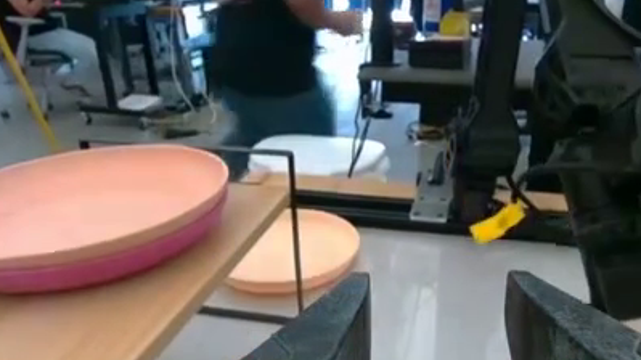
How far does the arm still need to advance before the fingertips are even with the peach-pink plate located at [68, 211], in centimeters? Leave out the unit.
26.3

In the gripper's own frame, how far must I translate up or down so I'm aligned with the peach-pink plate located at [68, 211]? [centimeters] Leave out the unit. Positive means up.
-7.4

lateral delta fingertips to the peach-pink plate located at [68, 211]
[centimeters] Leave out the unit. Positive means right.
-25.2

